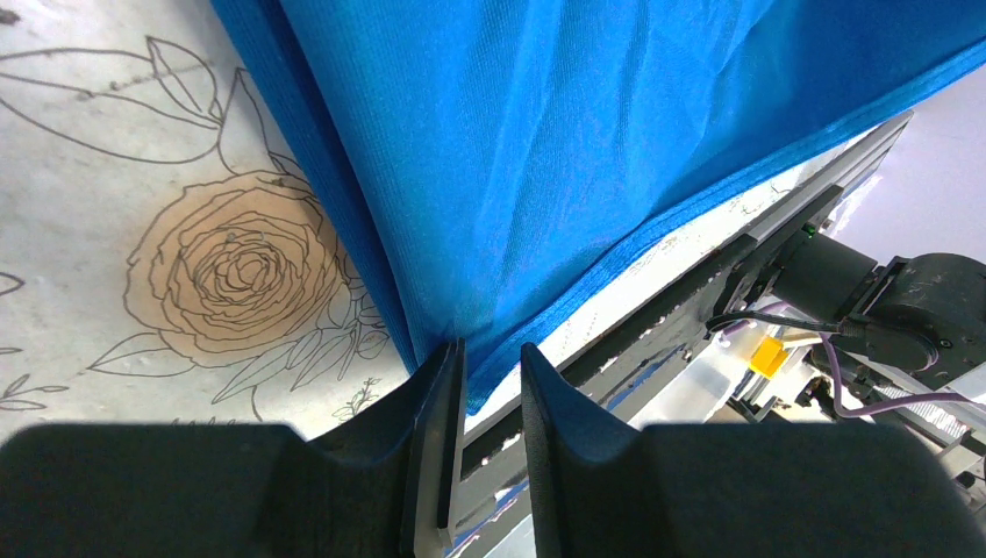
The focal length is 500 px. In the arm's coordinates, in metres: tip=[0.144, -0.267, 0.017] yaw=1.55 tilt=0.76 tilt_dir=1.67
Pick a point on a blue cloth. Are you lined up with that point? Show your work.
Blue cloth: pixel (519, 133)
Going straight down, the gripper lands at: (476, 336)
Offset right in the image ≈ 0.016 m
Offset up in the image ≈ 0.060 m
Image right, in the arm's axes = (cos(yaw), sin(yaw)) = (cos(1.55), sin(1.55)) = (0.021, 1.000)
Image up, in the arm's axes = (-sin(yaw), cos(yaw)) = (-1.000, 0.021)
Move = offset right × image right + offset up × image up = 0.016 × (0.021, 1.000) + 0.060 × (-1.000, 0.021) = (-0.060, 0.017) m
Target = tip + move = (0.144, -0.267) + (-0.060, 0.017) = (0.084, -0.250) m
Length of the move = √((-0.060)² + 0.017²) = 0.062 m
Lined up (within 0.02 m)? 0.062 ≥ 0.02, so no
